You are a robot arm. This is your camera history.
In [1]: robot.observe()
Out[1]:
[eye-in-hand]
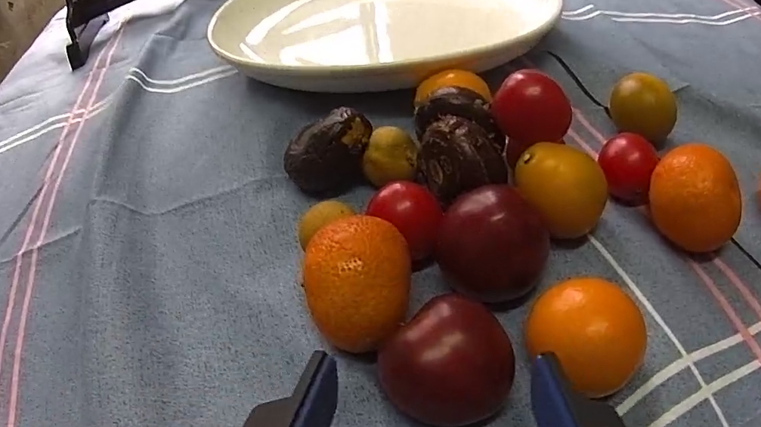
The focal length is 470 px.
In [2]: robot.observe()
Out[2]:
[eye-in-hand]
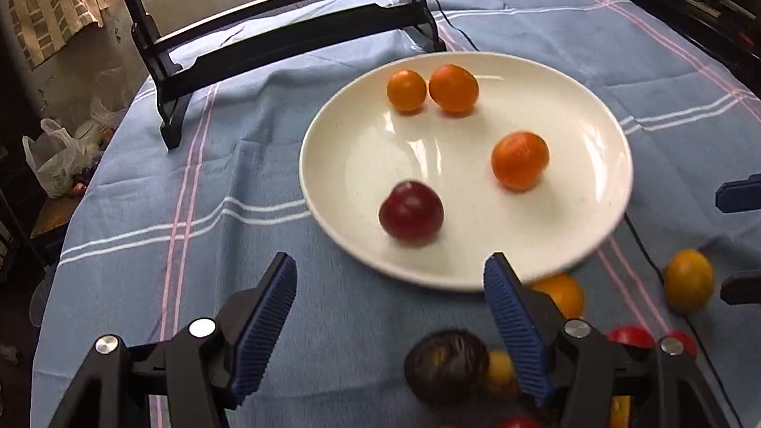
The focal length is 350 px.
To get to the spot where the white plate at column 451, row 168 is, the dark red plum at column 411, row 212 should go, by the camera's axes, 1.4 in right, 1.0 in up and 2.6 in forward.
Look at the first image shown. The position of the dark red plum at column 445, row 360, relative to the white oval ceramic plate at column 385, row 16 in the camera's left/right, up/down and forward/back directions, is 1.6 in right, 8.2 in down and 8.1 in back.
